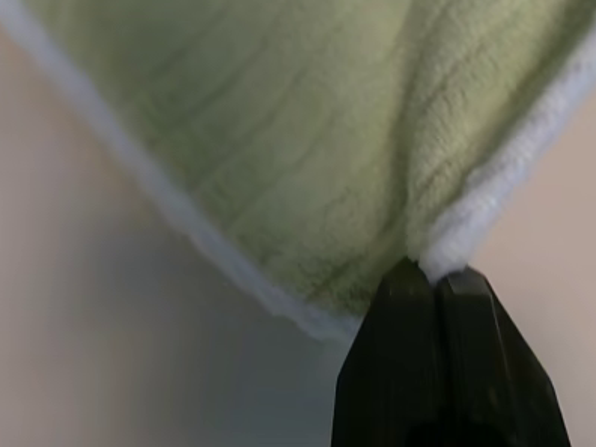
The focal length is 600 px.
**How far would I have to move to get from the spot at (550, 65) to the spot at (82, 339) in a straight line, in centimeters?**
12.6

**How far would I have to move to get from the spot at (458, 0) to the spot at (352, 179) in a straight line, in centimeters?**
4.5

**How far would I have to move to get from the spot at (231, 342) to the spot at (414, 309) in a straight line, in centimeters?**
7.0

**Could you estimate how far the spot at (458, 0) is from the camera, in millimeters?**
123

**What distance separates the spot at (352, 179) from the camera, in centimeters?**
12.7

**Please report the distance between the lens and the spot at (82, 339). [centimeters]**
15.0

